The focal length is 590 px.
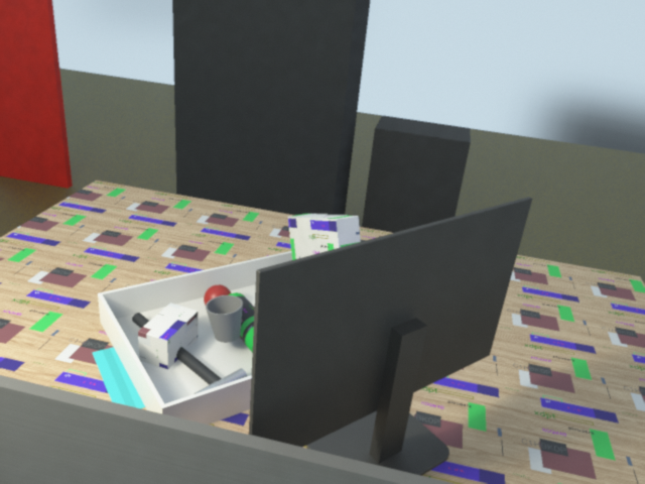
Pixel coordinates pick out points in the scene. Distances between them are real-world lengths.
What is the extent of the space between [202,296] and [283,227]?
1.550ft

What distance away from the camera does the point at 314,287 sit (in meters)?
0.771

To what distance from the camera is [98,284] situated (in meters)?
1.453

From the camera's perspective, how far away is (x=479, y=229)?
0.948 meters

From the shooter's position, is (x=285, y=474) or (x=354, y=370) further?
(x=354, y=370)

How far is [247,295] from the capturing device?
1.464 metres

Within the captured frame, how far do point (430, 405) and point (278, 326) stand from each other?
0.541 metres

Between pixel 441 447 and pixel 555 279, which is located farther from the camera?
pixel 555 279

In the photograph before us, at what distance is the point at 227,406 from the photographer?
3.551 feet

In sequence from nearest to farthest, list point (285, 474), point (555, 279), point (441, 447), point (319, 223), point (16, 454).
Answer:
point (285, 474)
point (16, 454)
point (441, 447)
point (319, 223)
point (555, 279)

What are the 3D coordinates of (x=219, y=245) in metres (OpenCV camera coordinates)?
(-0.297, 0.010, 1.693)

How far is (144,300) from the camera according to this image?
135.2 cm

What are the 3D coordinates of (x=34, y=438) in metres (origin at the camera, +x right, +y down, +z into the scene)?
(-0.406, 0.277, 0.832)

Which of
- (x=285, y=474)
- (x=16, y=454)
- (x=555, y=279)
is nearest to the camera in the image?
(x=285, y=474)

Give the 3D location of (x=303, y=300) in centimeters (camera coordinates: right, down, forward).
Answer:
(-2.4, 7.7, 76.8)

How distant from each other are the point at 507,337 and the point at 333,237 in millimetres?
501

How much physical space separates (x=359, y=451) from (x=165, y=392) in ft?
1.269

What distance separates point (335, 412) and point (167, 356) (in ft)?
1.377

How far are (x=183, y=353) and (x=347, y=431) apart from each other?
14.62 inches

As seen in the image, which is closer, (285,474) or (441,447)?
(285,474)

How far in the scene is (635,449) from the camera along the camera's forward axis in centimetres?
111.8

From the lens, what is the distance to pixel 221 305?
1256 mm

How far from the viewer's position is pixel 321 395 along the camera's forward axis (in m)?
0.879
